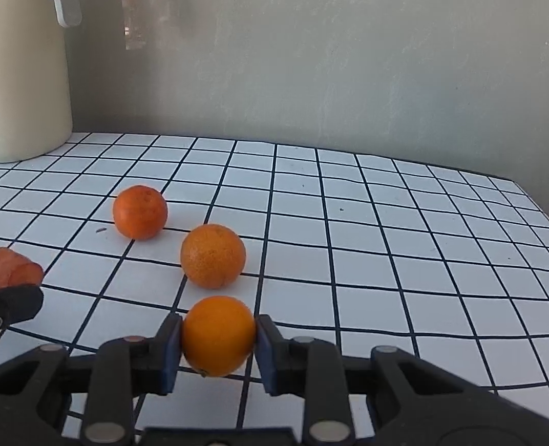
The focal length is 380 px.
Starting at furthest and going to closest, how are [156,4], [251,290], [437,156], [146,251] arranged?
[437,156] > [156,4] > [146,251] > [251,290]

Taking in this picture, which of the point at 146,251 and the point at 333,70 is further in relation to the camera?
the point at 333,70

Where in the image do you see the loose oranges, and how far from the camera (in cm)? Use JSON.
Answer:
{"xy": [140, 211], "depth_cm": 25.0}

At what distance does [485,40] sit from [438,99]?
0.11 metres

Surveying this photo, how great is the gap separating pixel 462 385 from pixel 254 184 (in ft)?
0.99

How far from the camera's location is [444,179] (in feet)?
1.39

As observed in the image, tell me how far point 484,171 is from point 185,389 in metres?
0.50

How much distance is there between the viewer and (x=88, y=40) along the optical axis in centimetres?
42.0

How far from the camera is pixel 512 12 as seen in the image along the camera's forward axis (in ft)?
1.23

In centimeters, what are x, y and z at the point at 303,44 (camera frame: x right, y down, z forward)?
(4.0, -21.3, 42.4)

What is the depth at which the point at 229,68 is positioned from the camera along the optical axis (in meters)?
0.44

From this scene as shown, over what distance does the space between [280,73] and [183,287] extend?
1.031 ft

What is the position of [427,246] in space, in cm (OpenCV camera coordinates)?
(12.8, 1.9, 29.9)

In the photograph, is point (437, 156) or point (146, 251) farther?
point (437, 156)

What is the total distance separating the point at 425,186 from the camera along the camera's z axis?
39.9 cm

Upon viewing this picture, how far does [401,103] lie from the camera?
1.485 ft

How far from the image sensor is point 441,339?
0.21 m

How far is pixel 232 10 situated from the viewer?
40.5cm

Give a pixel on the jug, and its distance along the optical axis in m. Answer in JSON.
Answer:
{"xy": [15, 55], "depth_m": 0.306}
